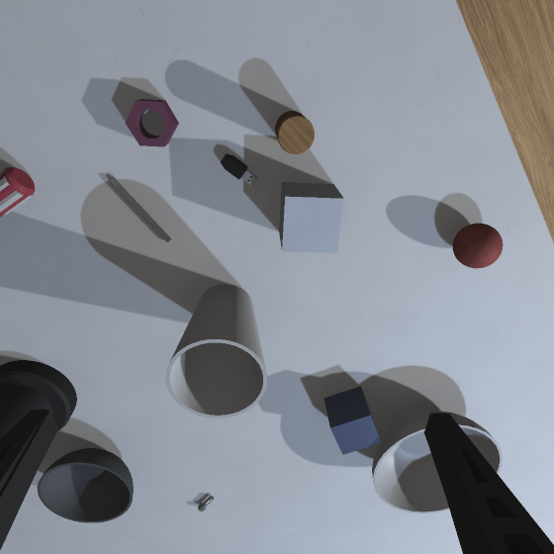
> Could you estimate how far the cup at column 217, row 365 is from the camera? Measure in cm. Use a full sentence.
The cup at column 217, row 365 sits 36.5 centimeters from the camera.
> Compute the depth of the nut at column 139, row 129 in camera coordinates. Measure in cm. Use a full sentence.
The nut at column 139, row 129 is at a depth of 31.2 centimeters.
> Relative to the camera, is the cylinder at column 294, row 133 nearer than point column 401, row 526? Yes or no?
yes
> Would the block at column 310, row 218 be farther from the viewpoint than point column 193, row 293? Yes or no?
no
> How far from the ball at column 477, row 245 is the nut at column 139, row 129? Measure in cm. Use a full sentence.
The distance from the nut at column 139, row 129 to the ball at column 477, row 245 is 28.8 centimeters.
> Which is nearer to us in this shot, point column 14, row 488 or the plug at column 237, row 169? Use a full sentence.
Comparing how far point column 14, row 488 and the plug at column 237, row 169 are from the camera, the nearer is point column 14, row 488.
